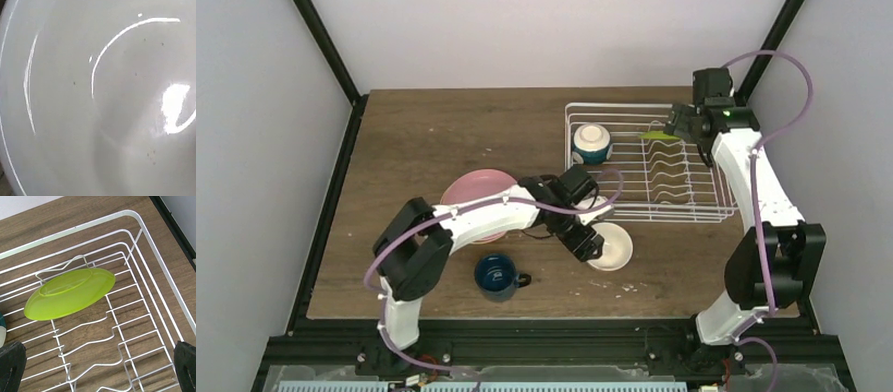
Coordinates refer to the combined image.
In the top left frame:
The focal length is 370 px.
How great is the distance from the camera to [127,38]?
0.150 metres

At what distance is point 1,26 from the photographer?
89 mm

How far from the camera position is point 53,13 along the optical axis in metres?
0.108

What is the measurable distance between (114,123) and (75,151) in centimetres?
2.5

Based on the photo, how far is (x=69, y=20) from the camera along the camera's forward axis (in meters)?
0.120

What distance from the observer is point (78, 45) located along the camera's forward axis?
13.5 cm

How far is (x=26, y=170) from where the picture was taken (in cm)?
9.7

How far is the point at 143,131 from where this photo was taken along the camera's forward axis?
157 millimetres

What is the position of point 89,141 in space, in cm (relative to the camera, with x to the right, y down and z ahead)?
(-0.3, 1.7, 14.4)

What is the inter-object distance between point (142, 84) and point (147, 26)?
2.4 centimetres

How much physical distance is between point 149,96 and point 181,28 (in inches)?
1.25

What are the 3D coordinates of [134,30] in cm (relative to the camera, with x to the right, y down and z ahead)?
(1.5, -2.8, 15.0)

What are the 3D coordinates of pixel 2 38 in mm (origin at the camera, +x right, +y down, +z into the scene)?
(-22, -14, 89)

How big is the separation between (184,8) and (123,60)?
0.108 feet

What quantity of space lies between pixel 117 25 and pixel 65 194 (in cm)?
6.9

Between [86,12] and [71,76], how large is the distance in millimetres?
25

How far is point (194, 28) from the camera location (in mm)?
151

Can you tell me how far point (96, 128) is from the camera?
0.486 feet
